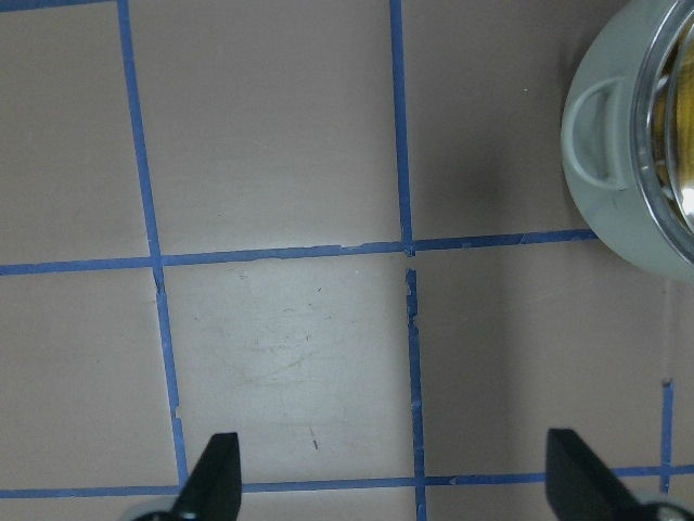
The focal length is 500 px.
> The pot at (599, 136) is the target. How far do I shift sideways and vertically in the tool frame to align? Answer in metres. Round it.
0.16 to the right and 0.13 up
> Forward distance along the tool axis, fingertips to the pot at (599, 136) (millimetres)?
209
